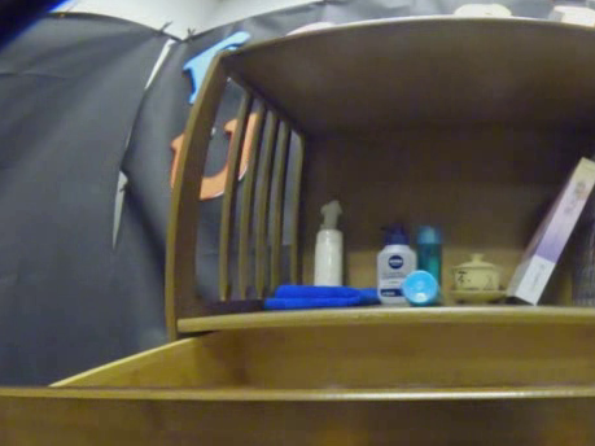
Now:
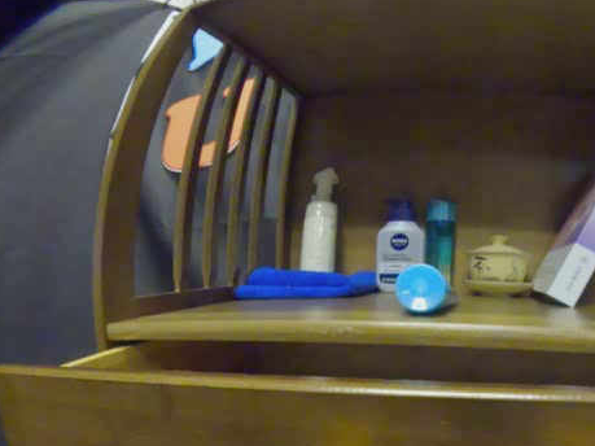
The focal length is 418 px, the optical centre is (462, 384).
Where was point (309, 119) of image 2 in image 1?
[314, 157]
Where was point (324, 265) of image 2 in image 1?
[335, 283]
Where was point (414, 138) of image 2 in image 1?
[403, 173]
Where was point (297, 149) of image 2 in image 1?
[305, 184]
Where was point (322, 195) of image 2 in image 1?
[329, 224]
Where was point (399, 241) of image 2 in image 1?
[396, 262]
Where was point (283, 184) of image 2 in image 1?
[295, 215]
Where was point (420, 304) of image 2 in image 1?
[420, 297]
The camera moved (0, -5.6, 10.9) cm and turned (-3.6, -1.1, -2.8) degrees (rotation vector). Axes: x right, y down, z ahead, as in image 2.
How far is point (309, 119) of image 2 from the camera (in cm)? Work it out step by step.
Match in image 1: (314, 157)
Lens distortion: too large to triangulate
Depth ~ 47.4 cm
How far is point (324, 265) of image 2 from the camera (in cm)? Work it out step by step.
Match in image 1: (335, 283)
Lens distortion: too large to triangulate
Depth ~ 50.5 cm
